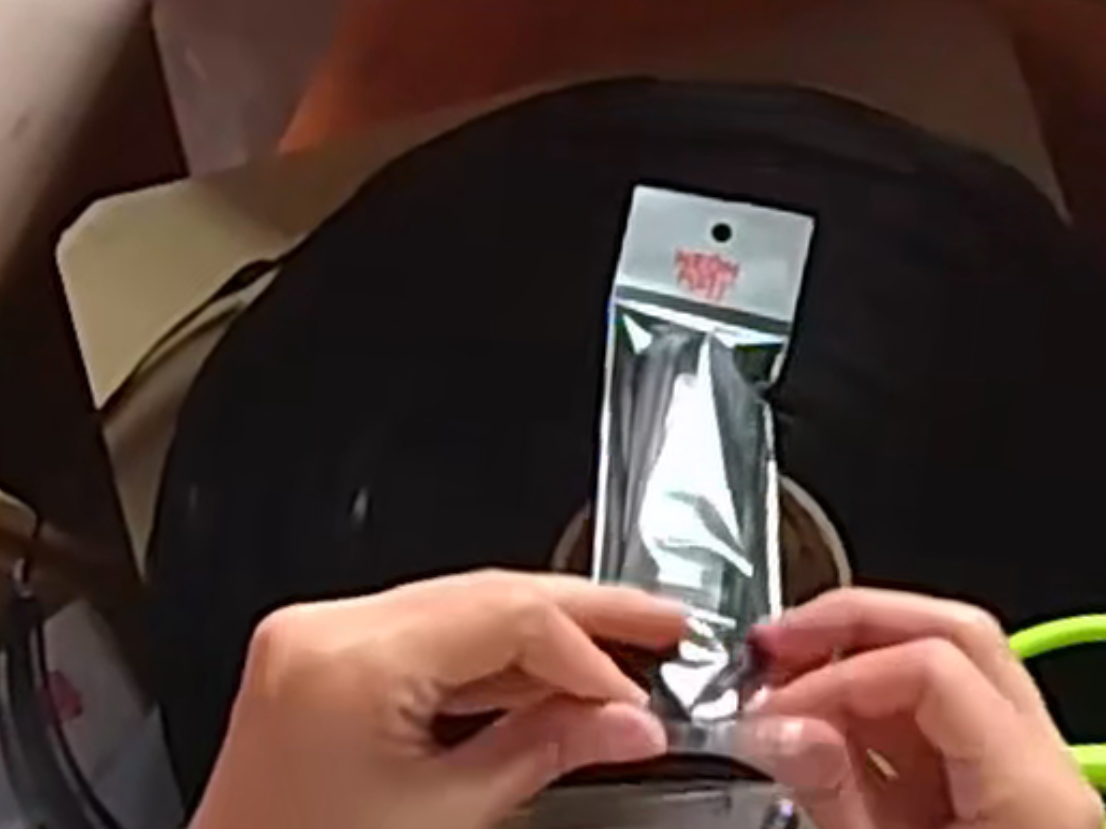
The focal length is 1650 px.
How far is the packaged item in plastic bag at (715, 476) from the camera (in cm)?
41.9
